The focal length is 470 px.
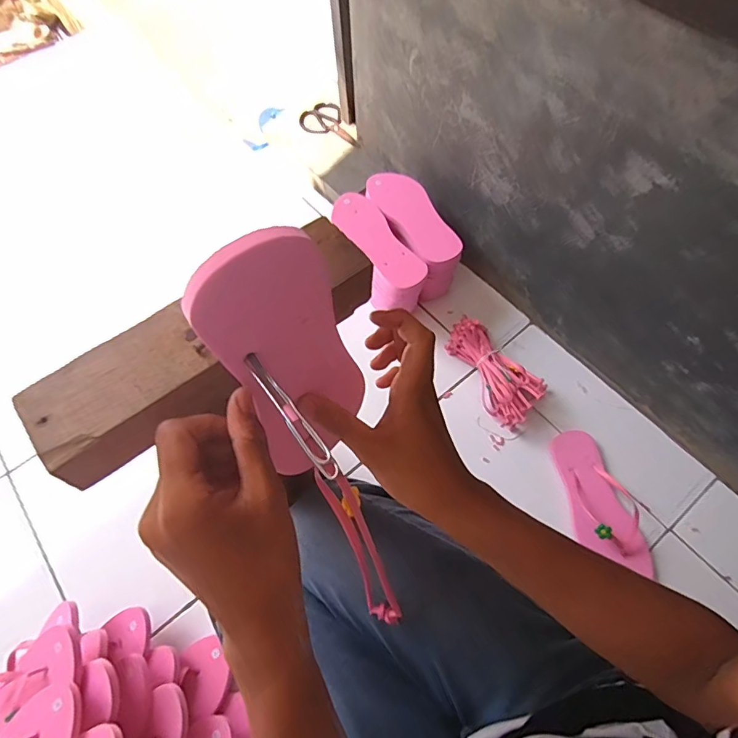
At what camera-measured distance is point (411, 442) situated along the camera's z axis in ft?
1.057

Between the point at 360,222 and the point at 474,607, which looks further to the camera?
the point at 360,222

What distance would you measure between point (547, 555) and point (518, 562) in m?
0.021

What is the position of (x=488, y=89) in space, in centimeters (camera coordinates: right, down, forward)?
(17.4, -40.8, 69.1)

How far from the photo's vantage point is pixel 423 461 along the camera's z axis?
1.064 ft

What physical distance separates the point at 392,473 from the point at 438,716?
0.967 ft

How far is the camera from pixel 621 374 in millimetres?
803

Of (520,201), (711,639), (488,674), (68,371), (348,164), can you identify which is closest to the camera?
(68,371)

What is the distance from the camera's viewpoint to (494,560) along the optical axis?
0.340 meters

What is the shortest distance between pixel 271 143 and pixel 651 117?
0.875 m

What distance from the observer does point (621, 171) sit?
1.982 feet

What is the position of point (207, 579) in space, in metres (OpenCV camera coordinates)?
(-0.083, 0.108, 0.242)

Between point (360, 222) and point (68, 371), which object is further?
point (360, 222)

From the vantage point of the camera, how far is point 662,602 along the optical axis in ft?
1.134

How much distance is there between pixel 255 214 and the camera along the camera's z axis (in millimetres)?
1136

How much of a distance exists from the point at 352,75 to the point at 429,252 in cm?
42.1

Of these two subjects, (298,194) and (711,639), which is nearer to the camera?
(711,639)

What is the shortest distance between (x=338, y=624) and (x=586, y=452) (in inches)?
20.25

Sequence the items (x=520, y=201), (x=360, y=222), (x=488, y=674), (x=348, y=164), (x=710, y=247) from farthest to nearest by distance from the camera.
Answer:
(x=348, y=164), (x=360, y=222), (x=520, y=201), (x=710, y=247), (x=488, y=674)

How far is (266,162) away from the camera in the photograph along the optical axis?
3.759 feet

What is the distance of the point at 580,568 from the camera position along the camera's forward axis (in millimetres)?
340

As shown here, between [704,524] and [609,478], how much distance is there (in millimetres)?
152

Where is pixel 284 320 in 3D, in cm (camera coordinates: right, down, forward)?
(-4.8, -2.7, 26.6)
